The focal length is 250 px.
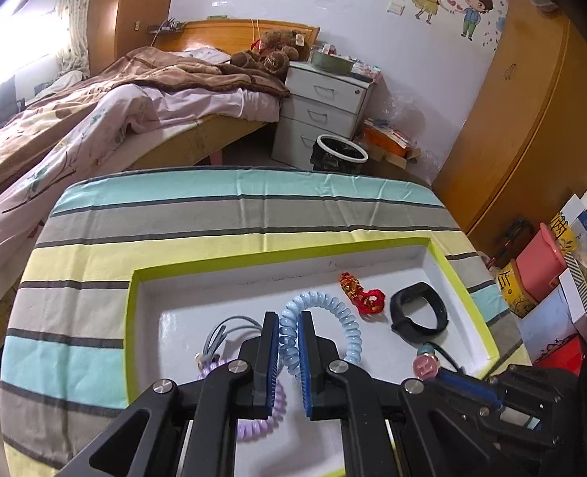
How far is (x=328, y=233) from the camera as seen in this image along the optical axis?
0.828 ft

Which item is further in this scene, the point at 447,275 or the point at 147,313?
the point at 447,275

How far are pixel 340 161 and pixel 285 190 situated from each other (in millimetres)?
760

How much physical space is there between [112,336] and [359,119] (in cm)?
130.7

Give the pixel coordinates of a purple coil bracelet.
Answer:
(252, 427)

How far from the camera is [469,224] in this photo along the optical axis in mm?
798

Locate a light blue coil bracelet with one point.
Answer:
[338,313]

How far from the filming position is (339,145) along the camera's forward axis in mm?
1117

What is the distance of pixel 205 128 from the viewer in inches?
29.81

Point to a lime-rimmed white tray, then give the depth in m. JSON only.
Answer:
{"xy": [463, 292], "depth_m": 0.194}

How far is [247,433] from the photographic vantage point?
10.8cm

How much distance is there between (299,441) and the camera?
113 millimetres

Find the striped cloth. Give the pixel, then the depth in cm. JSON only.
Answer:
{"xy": [93, 280], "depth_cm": 15.5}

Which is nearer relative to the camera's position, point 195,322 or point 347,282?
point 195,322

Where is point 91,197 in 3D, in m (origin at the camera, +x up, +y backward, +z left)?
(0.054, -0.214, 0.239)

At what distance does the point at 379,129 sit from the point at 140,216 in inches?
53.45

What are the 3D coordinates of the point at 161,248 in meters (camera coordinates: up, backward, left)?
(-0.008, -0.196, 0.117)

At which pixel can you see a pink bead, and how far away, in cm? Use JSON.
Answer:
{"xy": [425, 364], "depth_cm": 12.7}

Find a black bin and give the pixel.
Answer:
(338, 153)

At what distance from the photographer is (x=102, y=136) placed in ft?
1.315

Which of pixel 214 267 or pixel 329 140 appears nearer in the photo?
pixel 214 267

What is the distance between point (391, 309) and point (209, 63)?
1439mm

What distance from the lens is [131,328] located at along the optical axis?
0.119 m
